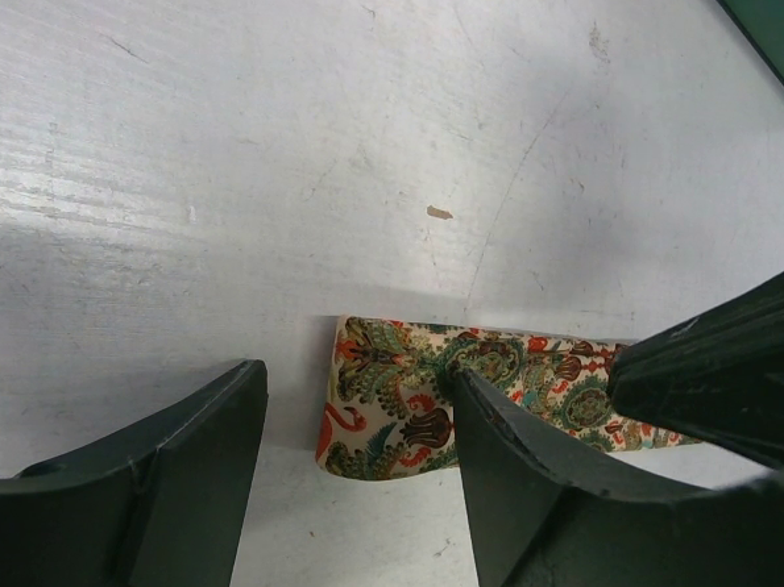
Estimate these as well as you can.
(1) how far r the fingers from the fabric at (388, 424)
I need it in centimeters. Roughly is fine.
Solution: 2 centimeters.
